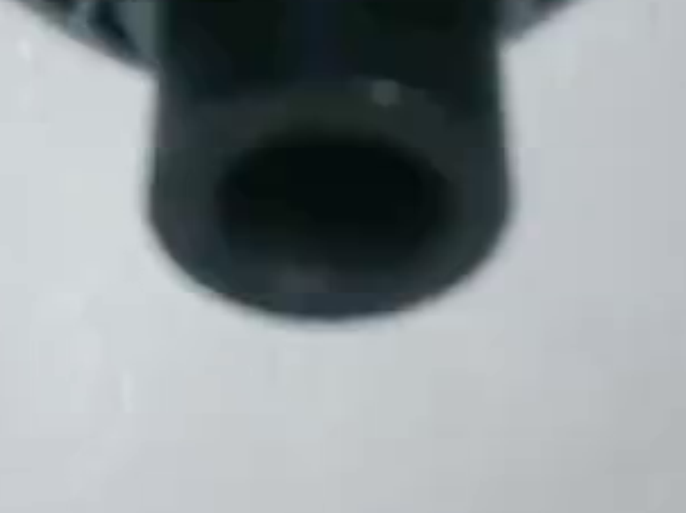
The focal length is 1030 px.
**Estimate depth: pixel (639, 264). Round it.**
around 31 centimetres

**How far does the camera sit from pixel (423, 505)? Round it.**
around 30 centimetres

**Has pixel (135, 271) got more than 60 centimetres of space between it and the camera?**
no

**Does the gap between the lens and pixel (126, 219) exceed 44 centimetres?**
no

